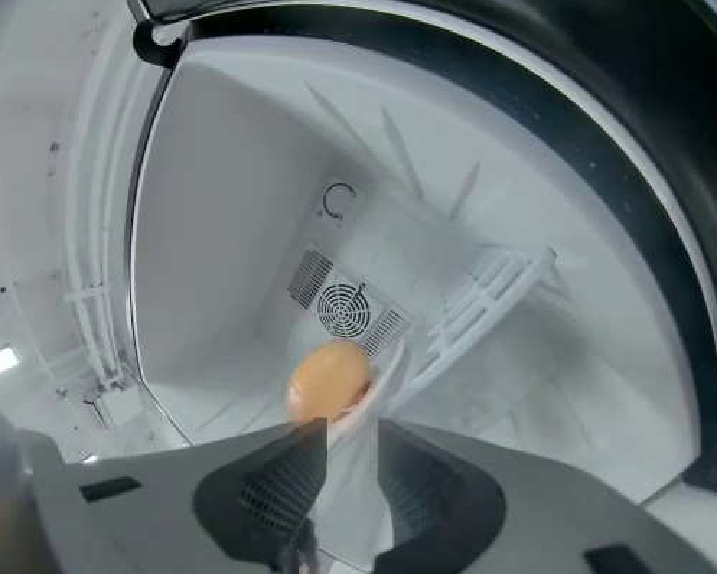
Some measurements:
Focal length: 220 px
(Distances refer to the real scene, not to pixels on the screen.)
range point 295,266 to point 468,407: 336 millimeters
nearer to lens (point 439,388 / point 453,211): point 453,211
straight-line distance point 478,411 to point 394,266: 240 millimeters
sensor-to-point 468,407 distance: 273 millimeters
range to point 394,266: 277 millimeters
est. distance point 439,388 to point 453,211: 245 millimeters
foreground pick, point 295,266 vs point 473,192: point 473,192
distance camera to point 478,411: 261 millimeters
